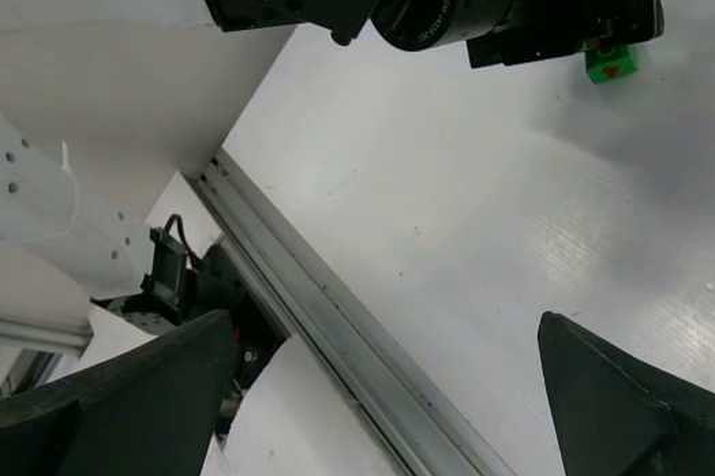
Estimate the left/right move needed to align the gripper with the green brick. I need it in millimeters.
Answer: Right by 150 mm
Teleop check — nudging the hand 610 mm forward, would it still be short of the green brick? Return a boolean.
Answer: False
